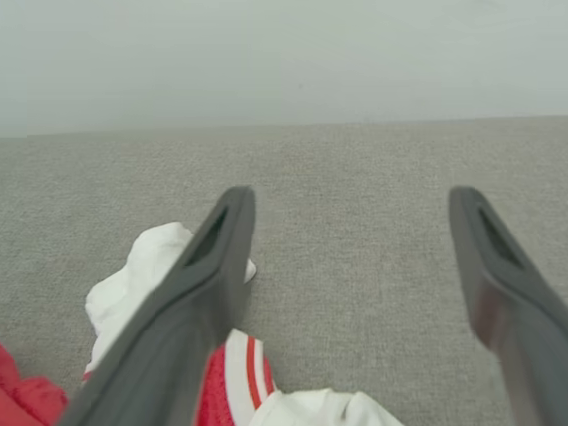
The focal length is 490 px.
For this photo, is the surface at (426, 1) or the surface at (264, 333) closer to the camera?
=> The surface at (264, 333)
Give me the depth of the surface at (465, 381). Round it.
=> 24 centimeters
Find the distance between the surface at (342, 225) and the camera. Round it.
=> 34 centimeters
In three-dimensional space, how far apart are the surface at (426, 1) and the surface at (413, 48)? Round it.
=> 6 centimeters
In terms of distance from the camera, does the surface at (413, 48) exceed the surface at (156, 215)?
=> Yes
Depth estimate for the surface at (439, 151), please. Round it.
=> 41 centimeters
